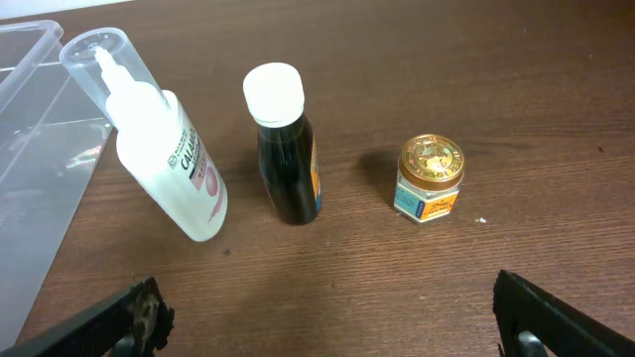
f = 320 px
(1) Does the dark bottle seen at (272, 85) measure less than 0.01 m from side to side? Yes or no?
Solution: No.
(2) What does the jar seen at (431, 165) measure across? Tell me briefly.
Solution: My estimate is 0.038 m.
(3) Along its longest axis, how long is the jar seen at (431, 165)? Tell me briefly.
Solution: I make the jar seen at (431, 165) about 0.059 m.
(4) Let me know the depth of the dark bottle seen at (272, 85). Tell me briefly.
Solution: Estimated at 0.162 m.
